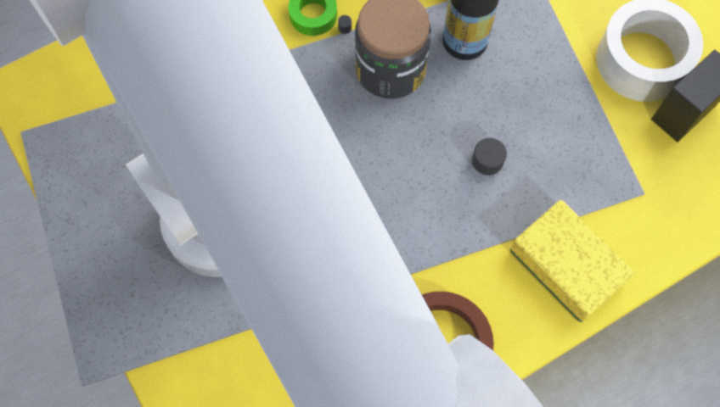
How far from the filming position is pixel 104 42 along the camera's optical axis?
13.19 inches

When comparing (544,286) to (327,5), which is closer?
(544,286)

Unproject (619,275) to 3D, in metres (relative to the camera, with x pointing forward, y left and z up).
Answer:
(0.899, -0.263, -0.073)

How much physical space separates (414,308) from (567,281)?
58.0cm

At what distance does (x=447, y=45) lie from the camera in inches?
40.19

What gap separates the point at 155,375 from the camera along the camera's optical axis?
0.905 metres

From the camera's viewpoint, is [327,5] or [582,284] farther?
[327,5]

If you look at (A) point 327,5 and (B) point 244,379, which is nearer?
(B) point 244,379

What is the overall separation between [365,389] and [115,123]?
73.8 cm

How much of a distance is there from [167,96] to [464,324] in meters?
0.643

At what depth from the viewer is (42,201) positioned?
968 millimetres

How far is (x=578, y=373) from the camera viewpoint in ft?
5.708

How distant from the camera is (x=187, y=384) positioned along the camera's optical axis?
902 millimetres

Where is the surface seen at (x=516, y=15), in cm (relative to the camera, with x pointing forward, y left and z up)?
(104.8, -18.5, 22.2)

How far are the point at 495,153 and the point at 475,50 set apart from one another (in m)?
0.131

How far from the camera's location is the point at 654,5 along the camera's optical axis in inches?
39.38

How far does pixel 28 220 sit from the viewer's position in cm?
185.2
